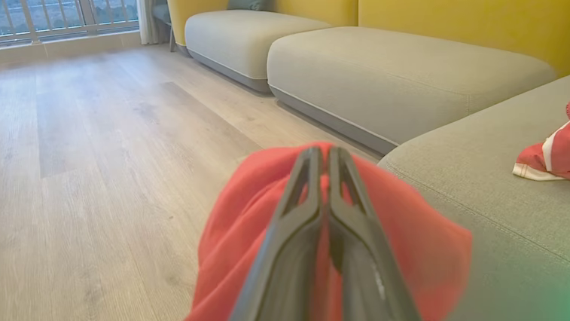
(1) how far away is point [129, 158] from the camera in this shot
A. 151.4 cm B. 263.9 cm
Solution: A
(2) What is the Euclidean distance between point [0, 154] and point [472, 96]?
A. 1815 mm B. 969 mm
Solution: A
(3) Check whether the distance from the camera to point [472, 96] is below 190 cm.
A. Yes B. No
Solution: A
